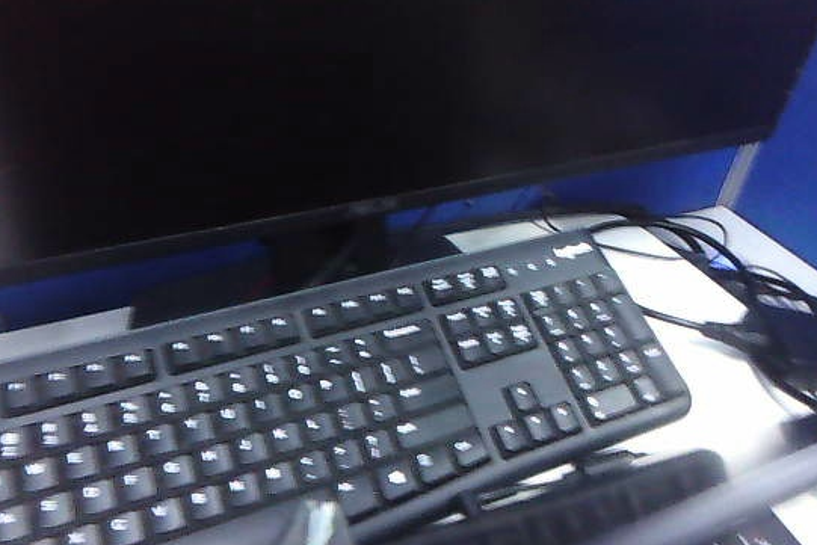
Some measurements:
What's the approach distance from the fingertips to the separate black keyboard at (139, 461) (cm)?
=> About 18.7 centimeters along the axis.
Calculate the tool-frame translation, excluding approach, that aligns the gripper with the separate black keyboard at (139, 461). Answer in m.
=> You'd move 0.119 meters to the left and 0.193 meters down.
